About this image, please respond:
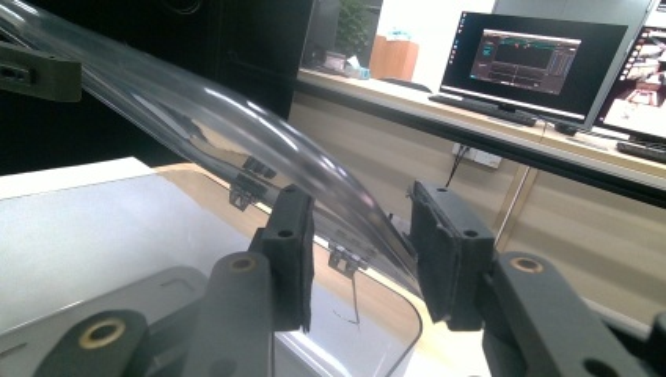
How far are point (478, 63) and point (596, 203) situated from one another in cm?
75.6

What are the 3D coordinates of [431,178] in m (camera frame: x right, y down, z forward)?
(0.398, -0.039, 1.377)

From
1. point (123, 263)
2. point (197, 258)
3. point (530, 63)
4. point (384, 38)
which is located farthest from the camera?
point (384, 38)

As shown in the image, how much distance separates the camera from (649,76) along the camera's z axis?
118.0cm

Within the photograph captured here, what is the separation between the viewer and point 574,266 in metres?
1.19

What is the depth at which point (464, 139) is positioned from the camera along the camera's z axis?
0.93 meters

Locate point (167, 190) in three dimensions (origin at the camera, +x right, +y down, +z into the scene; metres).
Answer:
(-0.139, 0.003, 0.287)

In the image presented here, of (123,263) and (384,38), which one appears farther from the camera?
(384,38)

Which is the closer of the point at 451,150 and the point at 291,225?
the point at 291,225

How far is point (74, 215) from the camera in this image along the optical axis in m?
0.24

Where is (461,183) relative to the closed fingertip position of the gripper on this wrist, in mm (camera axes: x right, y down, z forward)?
(487, -25, 1203)

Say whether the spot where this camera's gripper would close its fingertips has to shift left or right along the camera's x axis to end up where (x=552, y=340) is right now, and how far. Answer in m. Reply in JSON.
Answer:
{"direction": "right", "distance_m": 0.023}

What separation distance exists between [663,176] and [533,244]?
42.9cm

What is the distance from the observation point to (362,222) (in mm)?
93

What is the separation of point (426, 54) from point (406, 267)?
408.4 cm

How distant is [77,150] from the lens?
112.2 cm

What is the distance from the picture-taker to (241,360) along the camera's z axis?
4.7cm

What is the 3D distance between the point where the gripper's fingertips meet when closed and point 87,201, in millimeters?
225

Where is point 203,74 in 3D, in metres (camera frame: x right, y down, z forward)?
(-0.541, -0.476, 1.428)

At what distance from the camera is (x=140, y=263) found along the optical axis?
0.968 feet

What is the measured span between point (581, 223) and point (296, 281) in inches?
53.94

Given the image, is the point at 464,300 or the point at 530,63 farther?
the point at 530,63

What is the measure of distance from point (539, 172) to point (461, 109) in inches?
16.32

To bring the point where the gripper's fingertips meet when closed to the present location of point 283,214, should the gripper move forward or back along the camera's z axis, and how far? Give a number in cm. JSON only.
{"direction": "back", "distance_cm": 2.8}

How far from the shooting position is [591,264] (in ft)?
3.80

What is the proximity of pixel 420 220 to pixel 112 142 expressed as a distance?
1.39 m

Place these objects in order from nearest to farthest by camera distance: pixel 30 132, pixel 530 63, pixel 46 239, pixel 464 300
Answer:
pixel 464 300, pixel 46 239, pixel 30 132, pixel 530 63
